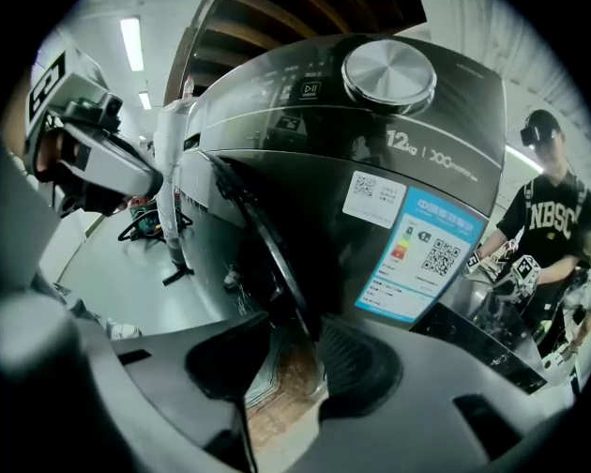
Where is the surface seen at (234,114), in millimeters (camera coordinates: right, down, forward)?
(-75, -152, 138)

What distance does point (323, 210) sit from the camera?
4.40 inches

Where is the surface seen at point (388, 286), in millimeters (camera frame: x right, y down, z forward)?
(75, 40, 98)

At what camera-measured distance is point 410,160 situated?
0.230 feet

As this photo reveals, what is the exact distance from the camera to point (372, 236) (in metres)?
0.096

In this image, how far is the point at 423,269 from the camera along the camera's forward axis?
0.082 metres

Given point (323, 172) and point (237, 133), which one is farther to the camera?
point (237, 133)

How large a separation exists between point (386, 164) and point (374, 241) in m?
0.054

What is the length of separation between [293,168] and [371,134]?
0.066 m

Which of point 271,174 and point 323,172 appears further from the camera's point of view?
point 271,174

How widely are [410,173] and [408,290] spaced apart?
0.087 metres

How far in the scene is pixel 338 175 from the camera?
98 mm

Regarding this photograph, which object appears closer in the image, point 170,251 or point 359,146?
point 359,146

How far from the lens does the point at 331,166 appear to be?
0.099 m

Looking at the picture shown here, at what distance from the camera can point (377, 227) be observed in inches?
3.65

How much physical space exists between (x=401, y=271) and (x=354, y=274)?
0.038 m

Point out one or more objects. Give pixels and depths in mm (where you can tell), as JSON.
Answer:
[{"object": "blue-and-white paper label", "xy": [423, 254], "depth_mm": 80}, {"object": "brushed metal knob", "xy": [389, 74]}, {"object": "black shirt", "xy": [550, 216]}, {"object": "washing machine", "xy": [306, 175], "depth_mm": 112}, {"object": "door", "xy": [270, 254]}]

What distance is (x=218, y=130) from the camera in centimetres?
16.4
